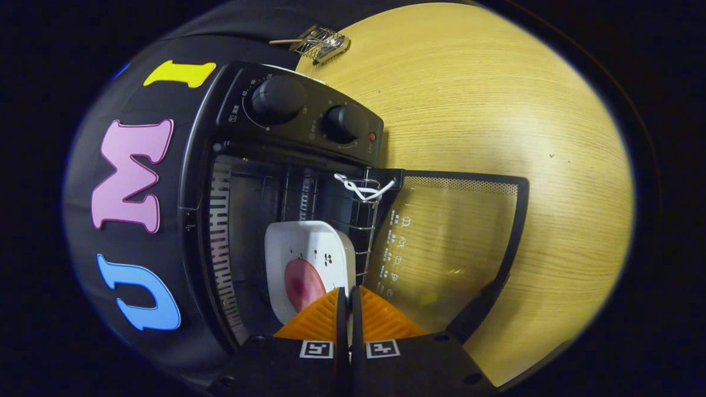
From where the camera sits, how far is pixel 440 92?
17.9cm

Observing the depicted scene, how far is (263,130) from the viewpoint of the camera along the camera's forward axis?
109 mm

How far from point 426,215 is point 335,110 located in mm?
136

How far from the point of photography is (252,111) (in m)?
0.100

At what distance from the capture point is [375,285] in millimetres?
213

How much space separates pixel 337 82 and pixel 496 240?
37.1cm

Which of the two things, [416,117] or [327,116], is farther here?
[416,117]

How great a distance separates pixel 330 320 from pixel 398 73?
1.049 feet

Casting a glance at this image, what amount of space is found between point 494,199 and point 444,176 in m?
0.053

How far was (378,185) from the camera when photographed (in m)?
0.171

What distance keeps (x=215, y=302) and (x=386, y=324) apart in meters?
0.119

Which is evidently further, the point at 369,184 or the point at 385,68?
the point at 385,68

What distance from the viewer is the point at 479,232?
141 mm

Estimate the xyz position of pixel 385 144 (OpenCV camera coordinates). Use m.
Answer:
(0.040, -0.077, 0.231)

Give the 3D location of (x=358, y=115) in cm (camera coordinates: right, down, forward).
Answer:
(0.5, -8.1, 15.2)

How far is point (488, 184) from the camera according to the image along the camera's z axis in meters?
0.134

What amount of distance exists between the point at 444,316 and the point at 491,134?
212 millimetres

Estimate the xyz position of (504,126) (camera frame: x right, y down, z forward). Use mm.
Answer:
(143, -83, 132)

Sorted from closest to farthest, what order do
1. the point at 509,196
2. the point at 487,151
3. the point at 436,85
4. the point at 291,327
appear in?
the point at 291,327 → the point at 509,196 → the point at 487,151 → the point at 436,85

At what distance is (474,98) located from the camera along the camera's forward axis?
5.93 inches

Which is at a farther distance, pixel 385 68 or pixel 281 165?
pixel 385 68

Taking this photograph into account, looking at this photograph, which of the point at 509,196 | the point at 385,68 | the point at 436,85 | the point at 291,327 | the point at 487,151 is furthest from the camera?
the point at 385,68

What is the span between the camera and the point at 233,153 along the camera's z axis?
0.105 m
